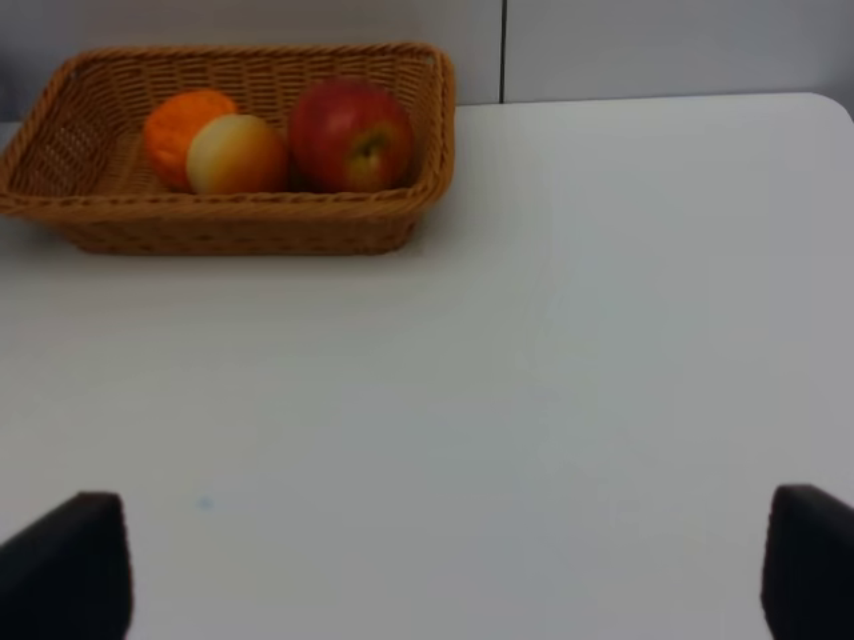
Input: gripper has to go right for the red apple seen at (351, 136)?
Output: No.
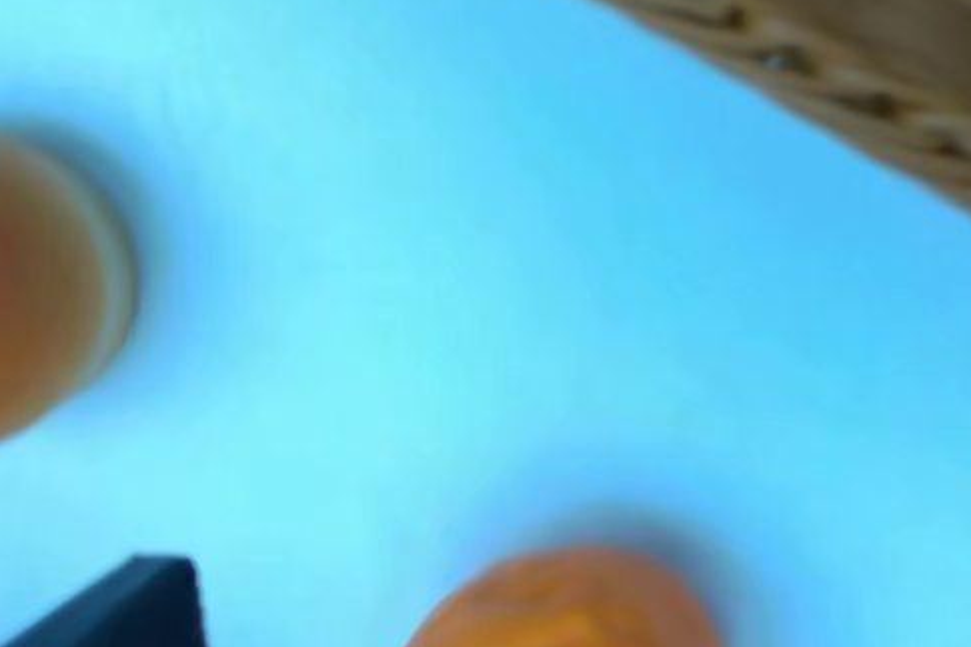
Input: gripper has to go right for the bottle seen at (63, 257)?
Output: No.
